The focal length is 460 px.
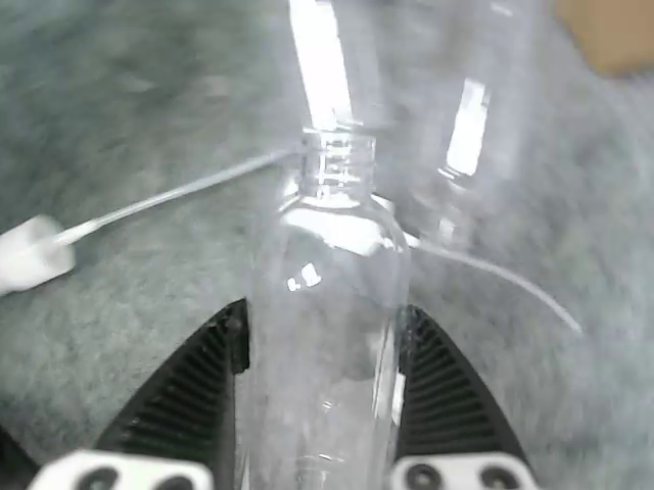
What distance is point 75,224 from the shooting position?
18.1cm

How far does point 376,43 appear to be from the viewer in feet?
0.610

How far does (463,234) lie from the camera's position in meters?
0.202

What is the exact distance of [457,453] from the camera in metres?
0.084

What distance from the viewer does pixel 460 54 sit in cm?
19.0

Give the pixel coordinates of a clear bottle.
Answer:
(327, 277)

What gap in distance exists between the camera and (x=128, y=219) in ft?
0.603

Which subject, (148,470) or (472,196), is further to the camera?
(472,196)

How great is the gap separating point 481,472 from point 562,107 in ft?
0.561

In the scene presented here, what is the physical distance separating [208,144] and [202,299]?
0.063m

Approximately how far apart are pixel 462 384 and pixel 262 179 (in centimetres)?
12.0

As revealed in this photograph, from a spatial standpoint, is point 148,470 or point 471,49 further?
point 471,49

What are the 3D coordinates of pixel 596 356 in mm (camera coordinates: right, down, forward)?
(121, 52, 217)

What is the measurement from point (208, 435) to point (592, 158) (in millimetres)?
192

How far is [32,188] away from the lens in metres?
0.178

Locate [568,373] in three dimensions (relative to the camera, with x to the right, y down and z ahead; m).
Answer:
(0.108, 0.060, 0.217)

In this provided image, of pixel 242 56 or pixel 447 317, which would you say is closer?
pixel 242 56

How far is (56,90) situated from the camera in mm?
173
